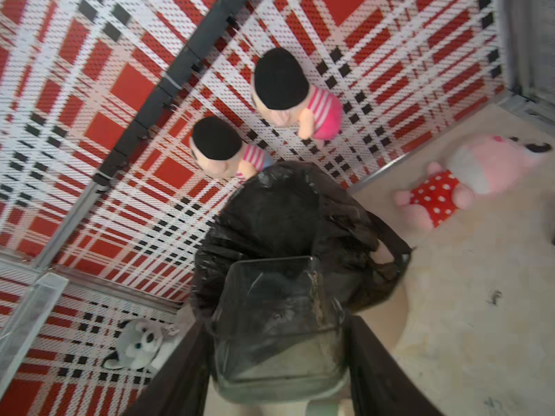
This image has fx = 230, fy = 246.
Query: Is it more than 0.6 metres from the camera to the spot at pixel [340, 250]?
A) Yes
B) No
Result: B) No
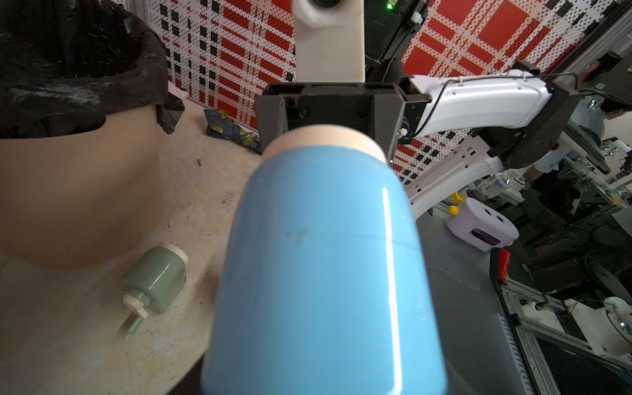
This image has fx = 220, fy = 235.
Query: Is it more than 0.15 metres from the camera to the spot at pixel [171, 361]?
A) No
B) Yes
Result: B) Yes
